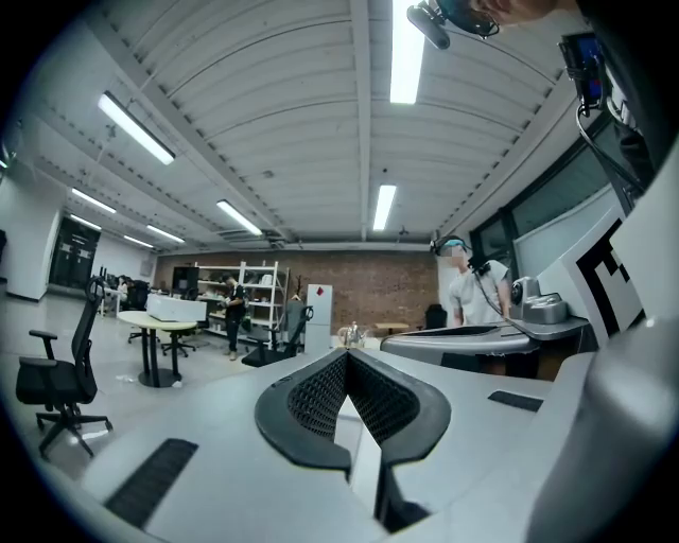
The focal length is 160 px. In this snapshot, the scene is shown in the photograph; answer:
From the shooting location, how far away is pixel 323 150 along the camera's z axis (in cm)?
164.3

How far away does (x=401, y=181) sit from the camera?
82.88 inches

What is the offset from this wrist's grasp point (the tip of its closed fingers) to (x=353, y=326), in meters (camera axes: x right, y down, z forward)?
(0.076, 0.424, 1.198)

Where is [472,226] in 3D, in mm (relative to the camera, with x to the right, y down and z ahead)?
(2504, -845, 2577)

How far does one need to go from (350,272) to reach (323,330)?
1549 mm

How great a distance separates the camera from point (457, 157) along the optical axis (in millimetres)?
1496

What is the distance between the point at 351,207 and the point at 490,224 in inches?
102.16

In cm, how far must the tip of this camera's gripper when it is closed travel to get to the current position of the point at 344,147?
210.3

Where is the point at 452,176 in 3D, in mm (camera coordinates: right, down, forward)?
(1538, -1324, 1830)

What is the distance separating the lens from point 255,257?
13.987 feet

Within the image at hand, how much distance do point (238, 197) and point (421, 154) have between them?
289.9cm

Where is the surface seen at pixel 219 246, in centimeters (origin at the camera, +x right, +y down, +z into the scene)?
(-407.7, -75.7, 444.4)

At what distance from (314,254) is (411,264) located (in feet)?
8.131

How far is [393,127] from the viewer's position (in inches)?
51.25

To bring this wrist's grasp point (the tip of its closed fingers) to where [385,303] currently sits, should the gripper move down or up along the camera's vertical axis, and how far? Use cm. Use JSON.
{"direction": "down", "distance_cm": 76.2}

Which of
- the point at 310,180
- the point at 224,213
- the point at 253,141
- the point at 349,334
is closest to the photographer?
the point at 349,334

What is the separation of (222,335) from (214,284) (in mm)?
1436

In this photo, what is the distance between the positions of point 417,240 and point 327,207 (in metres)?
2.553

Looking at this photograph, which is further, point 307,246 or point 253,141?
point 307,246

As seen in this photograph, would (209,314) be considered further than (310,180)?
Yes

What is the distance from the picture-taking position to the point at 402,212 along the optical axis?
2895mm

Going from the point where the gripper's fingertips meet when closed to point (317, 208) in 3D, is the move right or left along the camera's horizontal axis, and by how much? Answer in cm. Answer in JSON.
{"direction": "left", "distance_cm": 50.3}

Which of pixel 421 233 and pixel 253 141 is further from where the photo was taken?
pixel 421 233

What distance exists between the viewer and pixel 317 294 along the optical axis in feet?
10.845

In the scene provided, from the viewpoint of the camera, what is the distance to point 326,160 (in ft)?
5.944

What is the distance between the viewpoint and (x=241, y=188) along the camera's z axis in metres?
2.098

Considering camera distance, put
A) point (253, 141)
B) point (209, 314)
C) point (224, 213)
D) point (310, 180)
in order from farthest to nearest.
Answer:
point (209, 314)
point (224, 213)
point (310, 180)
point (253, 141)
